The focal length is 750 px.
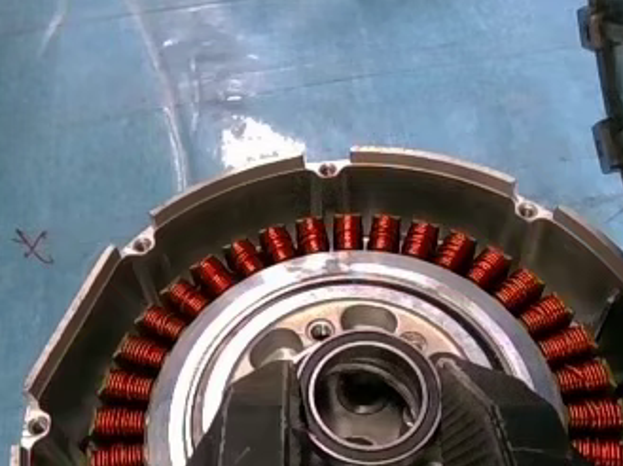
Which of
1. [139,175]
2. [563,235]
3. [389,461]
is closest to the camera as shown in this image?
[389,461]

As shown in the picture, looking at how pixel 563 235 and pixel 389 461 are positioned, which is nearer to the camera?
pixel 389 461

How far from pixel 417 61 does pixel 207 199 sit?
9.5cm

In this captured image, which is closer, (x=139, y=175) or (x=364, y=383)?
(x=364, y=383)

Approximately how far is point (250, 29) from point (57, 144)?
0.203ft

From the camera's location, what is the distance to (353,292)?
11.2 cm

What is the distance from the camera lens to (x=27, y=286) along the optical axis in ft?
0.511

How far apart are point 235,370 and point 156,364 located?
0.62 inches

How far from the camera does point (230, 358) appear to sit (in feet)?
0.345

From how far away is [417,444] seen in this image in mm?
92

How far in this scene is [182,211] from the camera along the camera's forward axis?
0.398 feet

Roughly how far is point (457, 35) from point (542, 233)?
9.9 cm

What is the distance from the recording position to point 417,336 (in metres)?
0.107

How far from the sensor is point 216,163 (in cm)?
17.6

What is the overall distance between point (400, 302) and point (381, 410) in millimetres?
17

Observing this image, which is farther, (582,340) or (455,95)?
(455,95)

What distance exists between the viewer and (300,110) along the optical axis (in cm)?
18.7

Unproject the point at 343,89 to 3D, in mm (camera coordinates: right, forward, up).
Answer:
(8, 192, 35)

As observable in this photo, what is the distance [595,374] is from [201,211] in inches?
2.56

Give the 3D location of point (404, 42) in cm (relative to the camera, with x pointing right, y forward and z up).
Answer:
(2.4, 20.2, 4.9)

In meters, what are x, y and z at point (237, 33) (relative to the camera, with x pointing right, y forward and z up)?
(-0.020, 0.208, 0.053)

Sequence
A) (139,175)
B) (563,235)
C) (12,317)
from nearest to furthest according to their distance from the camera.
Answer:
(563,235)
(12,317)
(139,175)

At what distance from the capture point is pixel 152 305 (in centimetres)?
12.0
